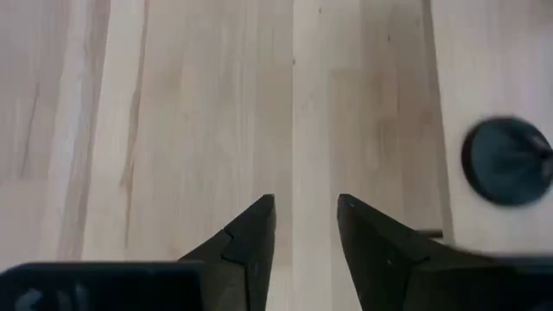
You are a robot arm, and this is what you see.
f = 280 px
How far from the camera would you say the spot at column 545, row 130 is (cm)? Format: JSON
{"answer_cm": 21.8}
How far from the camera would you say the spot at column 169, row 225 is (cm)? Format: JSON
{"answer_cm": 32.1}
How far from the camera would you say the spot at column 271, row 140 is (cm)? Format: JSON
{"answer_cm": 34.8}
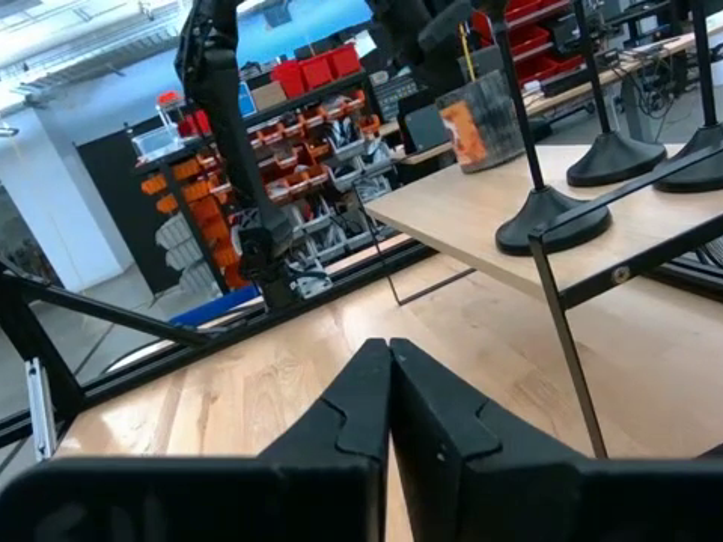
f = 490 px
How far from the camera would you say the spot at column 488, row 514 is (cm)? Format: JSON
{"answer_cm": 5.1}
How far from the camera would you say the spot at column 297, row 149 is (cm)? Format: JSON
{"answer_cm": 238.1}
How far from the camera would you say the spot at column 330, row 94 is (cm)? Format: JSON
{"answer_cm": 229.2}
